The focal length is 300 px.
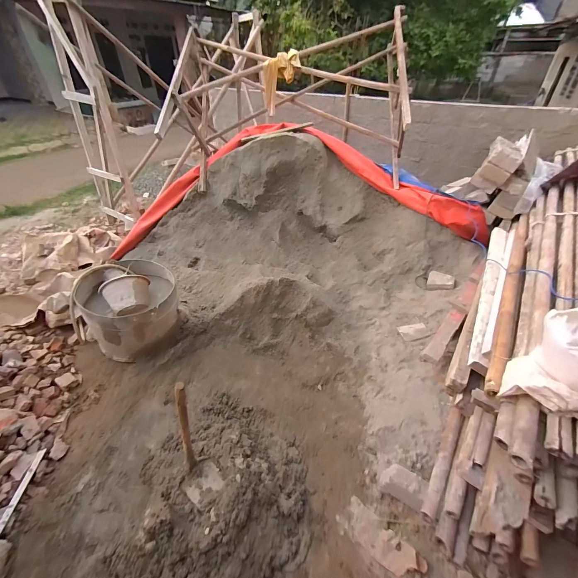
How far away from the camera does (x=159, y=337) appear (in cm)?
189.8

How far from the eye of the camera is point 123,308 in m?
1.79

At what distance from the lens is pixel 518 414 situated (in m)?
0.87

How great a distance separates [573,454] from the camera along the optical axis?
2.460ft

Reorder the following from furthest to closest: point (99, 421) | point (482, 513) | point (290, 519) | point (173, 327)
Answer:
point (173, 327) > point (99, 421) > point (290, 519) > point (482, 513)

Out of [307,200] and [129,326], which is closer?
[129,326]

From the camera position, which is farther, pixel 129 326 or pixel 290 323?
pixel 290 323

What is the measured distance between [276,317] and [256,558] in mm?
1290

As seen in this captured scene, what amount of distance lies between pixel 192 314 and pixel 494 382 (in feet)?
5.85

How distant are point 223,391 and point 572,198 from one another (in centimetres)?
260.0

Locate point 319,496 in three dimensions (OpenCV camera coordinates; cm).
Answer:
(13.8, 93.9, 133.5)

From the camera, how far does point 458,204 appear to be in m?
2.35

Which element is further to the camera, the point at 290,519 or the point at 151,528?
the point at 290,519

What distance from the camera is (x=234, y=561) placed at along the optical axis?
109.9 centimetres

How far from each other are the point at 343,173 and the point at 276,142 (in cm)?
66.8

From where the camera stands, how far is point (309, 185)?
2785 mm

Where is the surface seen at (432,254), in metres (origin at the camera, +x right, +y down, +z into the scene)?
(1.208, -0.288, 2.489)

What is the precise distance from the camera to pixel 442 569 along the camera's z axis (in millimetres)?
1091

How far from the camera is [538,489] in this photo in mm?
833

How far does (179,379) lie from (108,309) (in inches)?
27.10

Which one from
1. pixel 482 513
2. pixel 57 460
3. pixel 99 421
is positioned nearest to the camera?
pixel 482 513

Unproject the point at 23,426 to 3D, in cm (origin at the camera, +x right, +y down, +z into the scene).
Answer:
(-132.5, 68.3, 147.1)

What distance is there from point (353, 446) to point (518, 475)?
2.565ft
